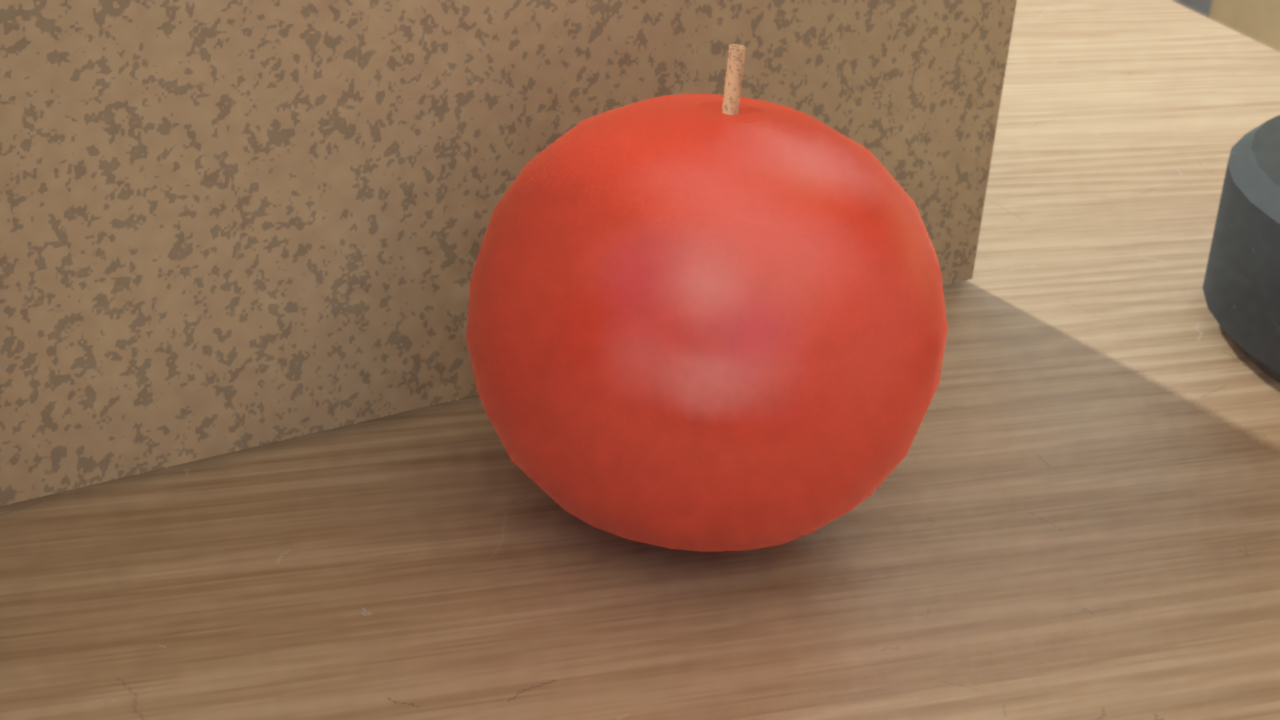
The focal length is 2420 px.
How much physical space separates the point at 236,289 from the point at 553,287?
0.203 feet

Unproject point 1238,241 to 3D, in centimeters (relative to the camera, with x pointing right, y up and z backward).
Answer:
(11.6, 2.3, -47.1)

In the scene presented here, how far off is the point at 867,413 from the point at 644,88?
0.095m

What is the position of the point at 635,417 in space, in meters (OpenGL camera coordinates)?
(-0.001, -0.008, -0.343)

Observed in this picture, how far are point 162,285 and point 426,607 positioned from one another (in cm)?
6.6

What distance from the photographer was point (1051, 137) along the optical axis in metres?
0.597

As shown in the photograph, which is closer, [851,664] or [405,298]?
[851,664]

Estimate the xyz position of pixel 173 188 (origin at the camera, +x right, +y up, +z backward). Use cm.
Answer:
(-7.1, 2.6, -36.7)

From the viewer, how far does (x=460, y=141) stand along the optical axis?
39.9cm

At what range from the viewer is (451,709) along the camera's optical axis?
32.9 centimetres

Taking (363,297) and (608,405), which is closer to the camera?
(608,405)

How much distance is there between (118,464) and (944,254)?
0.606ft

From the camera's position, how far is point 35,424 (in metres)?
0.367

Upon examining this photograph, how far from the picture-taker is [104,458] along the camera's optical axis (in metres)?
0.377

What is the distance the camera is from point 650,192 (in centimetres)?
34.5

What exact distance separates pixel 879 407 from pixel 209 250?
10.7 cm

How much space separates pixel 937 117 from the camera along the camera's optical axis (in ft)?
1.550

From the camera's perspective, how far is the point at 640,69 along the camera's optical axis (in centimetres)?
41.8

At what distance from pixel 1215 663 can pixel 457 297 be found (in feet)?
0.455

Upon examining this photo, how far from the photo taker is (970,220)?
49.1 cm

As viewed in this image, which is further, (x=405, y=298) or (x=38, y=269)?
(x=405, y=298)
